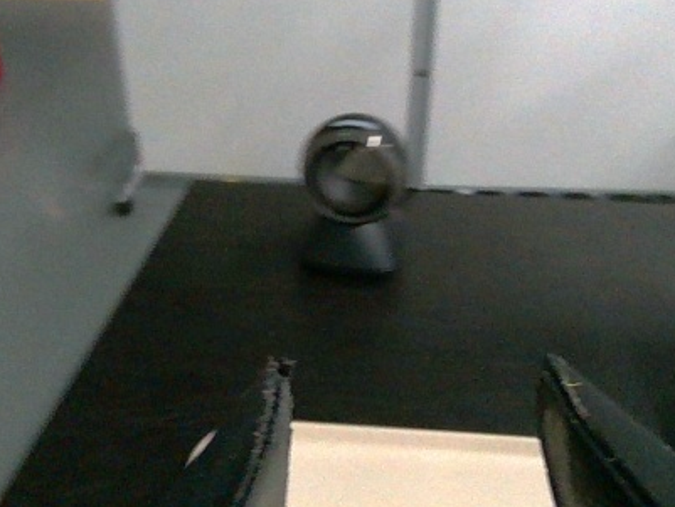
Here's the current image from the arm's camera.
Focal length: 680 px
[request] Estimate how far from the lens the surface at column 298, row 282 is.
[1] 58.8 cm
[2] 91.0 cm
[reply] [1]
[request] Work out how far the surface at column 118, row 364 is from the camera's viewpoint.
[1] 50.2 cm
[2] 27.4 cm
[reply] [1]
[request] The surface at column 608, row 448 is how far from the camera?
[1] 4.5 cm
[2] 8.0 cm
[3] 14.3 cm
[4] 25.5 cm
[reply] [2]
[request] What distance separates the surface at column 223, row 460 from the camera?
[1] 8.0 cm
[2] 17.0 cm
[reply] [1]
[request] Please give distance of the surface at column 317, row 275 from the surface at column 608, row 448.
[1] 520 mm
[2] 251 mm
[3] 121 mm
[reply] [1]
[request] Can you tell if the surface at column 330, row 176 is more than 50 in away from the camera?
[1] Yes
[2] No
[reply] [2]
